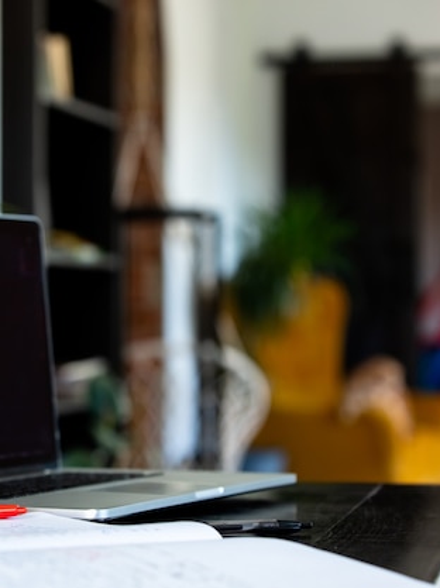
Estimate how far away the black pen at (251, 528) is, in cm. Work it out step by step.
Edges: (213, 528), (312, 527)
Physical size parallel to the image plane ≈ 6.9 cm
Size in pixels = √((312 - 213)² + (528 - 527)²) = 99 px
Focal length ≈ 1370 px
Depth = focal length · physical size / size in pixels = 1370 · 6.9 / 99 = 95.5 cm
